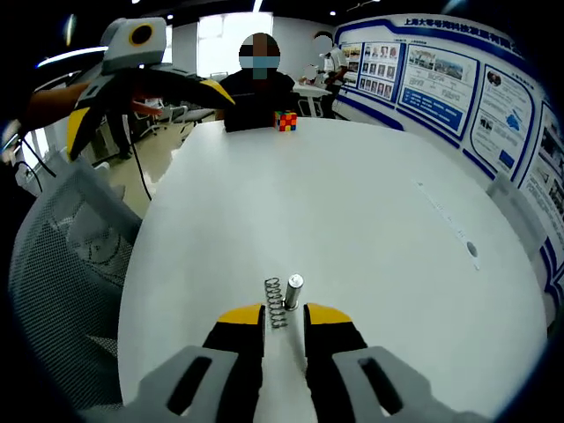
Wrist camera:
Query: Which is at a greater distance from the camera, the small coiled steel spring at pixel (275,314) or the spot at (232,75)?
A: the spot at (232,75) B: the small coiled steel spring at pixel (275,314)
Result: A
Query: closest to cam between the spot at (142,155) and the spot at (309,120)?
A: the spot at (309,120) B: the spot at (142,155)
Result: A
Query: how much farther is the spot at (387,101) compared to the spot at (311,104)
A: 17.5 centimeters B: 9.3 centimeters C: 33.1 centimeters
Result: C
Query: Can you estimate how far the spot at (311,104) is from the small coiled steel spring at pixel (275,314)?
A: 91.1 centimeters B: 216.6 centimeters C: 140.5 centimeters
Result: B
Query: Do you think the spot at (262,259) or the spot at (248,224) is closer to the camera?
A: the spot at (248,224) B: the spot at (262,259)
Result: B
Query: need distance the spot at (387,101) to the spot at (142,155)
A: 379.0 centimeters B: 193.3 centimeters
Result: A
